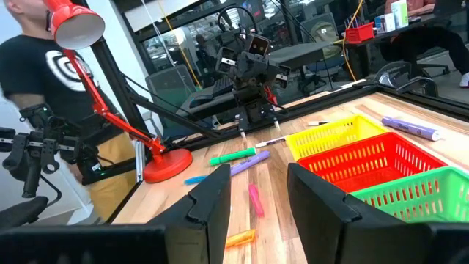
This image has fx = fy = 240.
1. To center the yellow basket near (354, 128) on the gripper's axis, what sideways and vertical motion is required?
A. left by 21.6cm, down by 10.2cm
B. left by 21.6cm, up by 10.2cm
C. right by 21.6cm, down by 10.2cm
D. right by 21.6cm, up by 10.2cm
C
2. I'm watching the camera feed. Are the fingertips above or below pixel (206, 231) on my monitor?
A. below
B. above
B
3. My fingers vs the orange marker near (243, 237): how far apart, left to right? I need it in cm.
Left by 0.4cm.
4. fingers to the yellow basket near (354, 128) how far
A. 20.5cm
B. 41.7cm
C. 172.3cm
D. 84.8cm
B
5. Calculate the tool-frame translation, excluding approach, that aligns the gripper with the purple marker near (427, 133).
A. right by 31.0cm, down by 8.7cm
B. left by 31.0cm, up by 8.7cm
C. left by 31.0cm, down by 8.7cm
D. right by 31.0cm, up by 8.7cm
A
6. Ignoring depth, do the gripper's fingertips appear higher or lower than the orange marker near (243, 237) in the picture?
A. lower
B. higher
B
